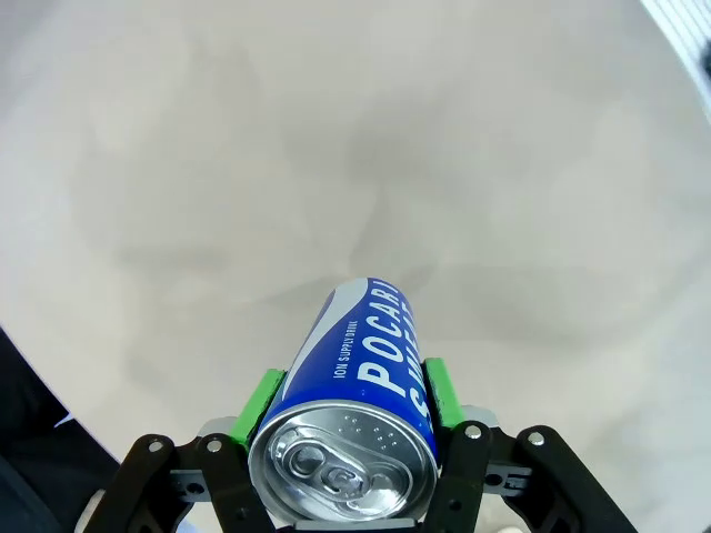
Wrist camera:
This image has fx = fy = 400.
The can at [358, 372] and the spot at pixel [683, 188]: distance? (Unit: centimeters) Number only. 30.9
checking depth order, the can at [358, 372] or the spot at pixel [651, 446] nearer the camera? can at [358, 372]
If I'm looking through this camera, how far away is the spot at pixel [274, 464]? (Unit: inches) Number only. 4.1
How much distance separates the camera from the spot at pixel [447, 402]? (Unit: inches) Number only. 4.7
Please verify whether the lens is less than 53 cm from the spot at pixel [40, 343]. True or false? True
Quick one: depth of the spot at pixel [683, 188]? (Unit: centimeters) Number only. 24.1
